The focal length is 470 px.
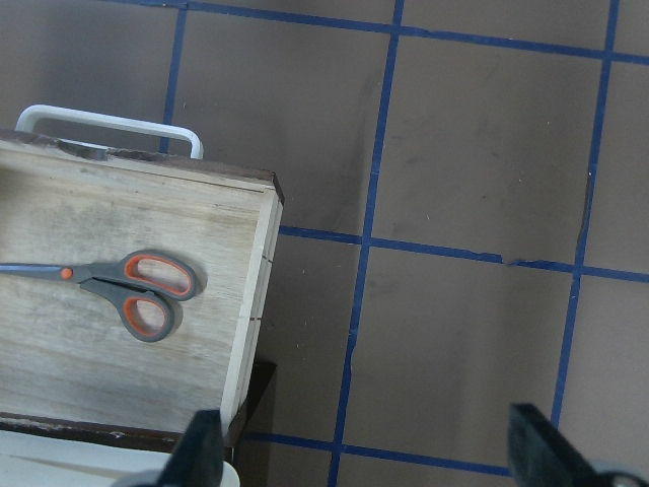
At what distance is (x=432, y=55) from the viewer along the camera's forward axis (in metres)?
0.524

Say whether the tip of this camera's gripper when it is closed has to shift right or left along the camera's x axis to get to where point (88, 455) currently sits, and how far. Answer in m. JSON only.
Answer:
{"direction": "left", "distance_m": 0.175}

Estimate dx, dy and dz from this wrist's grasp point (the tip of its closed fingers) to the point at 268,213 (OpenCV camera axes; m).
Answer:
(-0.060, -0.084, 0.231)

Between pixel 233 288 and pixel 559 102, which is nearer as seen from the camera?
pixel 233 288

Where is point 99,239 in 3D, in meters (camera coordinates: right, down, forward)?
(-0.210, -0.005, 0.438)

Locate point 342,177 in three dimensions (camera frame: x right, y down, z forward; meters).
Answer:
(0.018, -0.077, 0.531)

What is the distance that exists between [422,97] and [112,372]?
0.421 meters

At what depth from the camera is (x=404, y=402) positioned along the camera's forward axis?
0.535m

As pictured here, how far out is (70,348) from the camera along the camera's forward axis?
1.386 ft

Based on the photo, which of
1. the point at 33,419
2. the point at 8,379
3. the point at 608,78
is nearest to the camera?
the point at 33,419

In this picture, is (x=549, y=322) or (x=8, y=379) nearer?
(x=8, y=379)

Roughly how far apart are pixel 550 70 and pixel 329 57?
0.245 metres

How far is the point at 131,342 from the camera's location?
423mm

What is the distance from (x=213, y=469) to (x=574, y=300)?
49.7 cm

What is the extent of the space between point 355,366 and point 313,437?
0.313 feet

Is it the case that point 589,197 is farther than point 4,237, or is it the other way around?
point 589,197

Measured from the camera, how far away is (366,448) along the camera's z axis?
1.768 feet

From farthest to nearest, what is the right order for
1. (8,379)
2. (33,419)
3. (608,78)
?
(608,78)
(8,379)
(33,419)

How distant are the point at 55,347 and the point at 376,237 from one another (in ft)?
1.101

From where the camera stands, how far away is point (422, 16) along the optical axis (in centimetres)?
52.3

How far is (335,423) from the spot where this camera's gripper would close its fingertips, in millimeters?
406

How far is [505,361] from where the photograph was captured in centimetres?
53.0

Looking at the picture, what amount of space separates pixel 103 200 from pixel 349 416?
348mm

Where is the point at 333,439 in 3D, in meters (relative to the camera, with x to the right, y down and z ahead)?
(0.008, 0.223, 0.540)

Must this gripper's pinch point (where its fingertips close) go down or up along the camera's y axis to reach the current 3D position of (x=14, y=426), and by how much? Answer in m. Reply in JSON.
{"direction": "down", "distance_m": 0.070}

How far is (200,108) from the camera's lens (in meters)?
0.536

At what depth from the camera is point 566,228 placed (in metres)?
0.523
